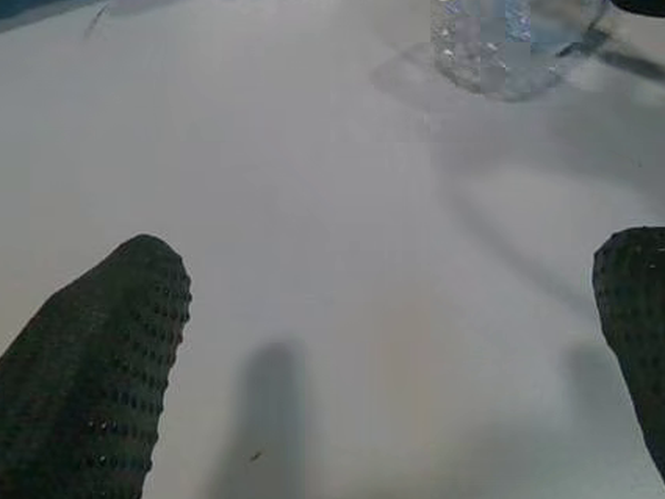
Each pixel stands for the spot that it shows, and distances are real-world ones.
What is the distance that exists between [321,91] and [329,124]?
22 millimetres

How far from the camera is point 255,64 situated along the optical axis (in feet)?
0.825

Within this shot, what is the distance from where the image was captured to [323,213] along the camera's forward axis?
193 millimetres

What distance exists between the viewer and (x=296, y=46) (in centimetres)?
26.7

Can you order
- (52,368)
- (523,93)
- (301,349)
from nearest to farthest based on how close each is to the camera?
(52,368) < (301,349) < (523,93)

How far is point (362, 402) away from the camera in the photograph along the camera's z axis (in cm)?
15.0

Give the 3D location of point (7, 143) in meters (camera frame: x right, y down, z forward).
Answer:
(-0.103, -0.034, 0.202)

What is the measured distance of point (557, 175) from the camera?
0.722ft

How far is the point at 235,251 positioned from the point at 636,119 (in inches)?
6.81

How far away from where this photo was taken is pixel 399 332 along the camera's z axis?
16.5cm

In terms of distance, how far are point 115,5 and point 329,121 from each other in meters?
0.122

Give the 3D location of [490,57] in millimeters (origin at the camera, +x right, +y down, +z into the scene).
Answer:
(62, -76, 249)

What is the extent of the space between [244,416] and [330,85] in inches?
5.69

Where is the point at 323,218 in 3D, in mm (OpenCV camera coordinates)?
(-3, -9, 192)

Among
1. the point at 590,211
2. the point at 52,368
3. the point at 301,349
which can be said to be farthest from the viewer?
the point at 590,211

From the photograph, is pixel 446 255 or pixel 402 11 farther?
pixel 402 11

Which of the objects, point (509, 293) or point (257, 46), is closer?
point (509, 293)

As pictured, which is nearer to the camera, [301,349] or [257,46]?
[301,349]

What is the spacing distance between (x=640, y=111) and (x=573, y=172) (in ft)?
0.200

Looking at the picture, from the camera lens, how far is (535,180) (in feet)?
0.710

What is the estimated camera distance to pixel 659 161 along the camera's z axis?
0.760ft

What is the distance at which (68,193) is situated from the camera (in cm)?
18.8

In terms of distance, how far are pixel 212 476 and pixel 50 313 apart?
0.073 metres
